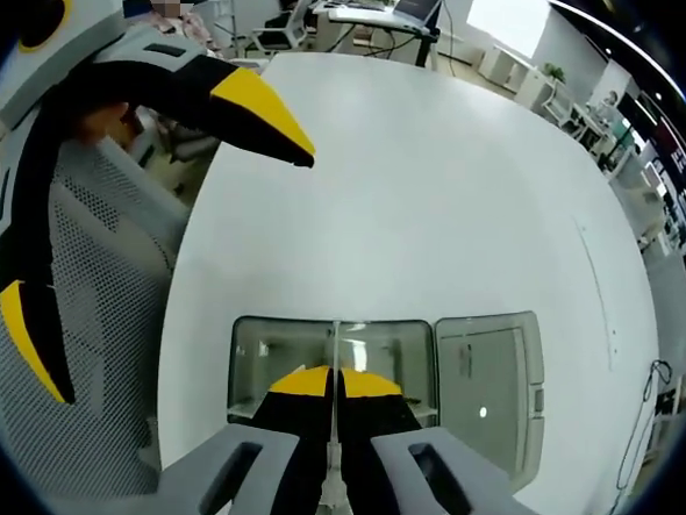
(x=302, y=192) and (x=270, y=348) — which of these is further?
(x=302, y=192)

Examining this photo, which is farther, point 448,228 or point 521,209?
point 521,209

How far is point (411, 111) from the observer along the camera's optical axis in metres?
0.336

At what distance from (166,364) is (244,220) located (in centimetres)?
14.4

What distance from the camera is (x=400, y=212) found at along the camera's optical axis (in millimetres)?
233

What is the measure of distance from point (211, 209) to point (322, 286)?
133mm

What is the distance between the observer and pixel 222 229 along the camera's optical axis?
20.3cm

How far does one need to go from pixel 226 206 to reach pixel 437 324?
0.208 meters

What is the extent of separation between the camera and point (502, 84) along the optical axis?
108.73 inches

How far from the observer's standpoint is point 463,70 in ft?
9.319

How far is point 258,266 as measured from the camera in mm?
191

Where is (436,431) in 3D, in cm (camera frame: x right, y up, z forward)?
(2.8, -5.1, 5.5)

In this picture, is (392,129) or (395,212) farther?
(392,129)

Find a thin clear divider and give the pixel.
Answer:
(335,341)

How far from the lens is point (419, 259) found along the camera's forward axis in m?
0.211

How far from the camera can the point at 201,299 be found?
17.2cm

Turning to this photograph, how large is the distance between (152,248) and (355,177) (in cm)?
21.3

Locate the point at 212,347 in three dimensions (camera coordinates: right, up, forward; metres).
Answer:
(-0.098, -0.067, 0.157)
